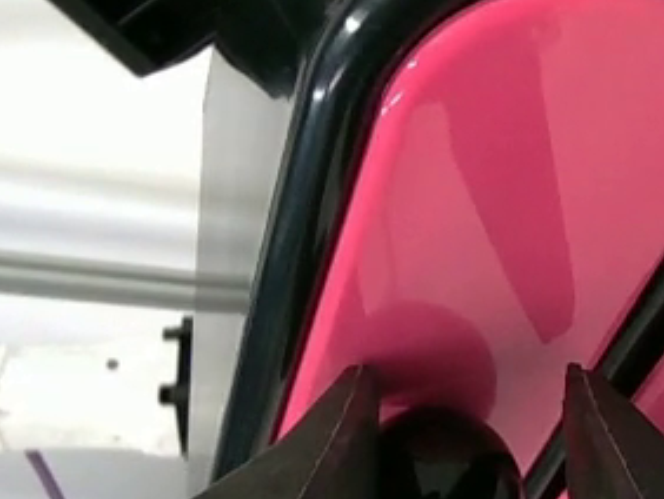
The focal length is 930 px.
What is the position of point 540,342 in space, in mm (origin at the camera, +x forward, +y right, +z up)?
(140, 32, -14)

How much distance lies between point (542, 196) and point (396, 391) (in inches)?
1.62

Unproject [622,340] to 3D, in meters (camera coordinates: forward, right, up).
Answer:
(0.142, 0.046, -0.014)

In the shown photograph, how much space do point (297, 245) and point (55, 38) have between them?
0.762 m

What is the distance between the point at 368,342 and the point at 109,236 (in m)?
0.888

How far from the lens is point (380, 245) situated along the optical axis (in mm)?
126

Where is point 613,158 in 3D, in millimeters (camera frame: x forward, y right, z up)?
(119, 37, 12)

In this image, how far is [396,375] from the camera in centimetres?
14.3

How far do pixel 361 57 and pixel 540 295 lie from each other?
0.154 feet

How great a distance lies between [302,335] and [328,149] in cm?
3.2

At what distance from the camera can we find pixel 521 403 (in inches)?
5.87

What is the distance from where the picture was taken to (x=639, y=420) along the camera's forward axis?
0.372 ft

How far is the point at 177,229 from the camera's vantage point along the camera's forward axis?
0.993 m

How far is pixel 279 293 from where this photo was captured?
13.3 cm

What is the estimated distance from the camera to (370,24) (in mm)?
108

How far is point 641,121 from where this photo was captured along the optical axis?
0.116m

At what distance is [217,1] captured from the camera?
0.312 m
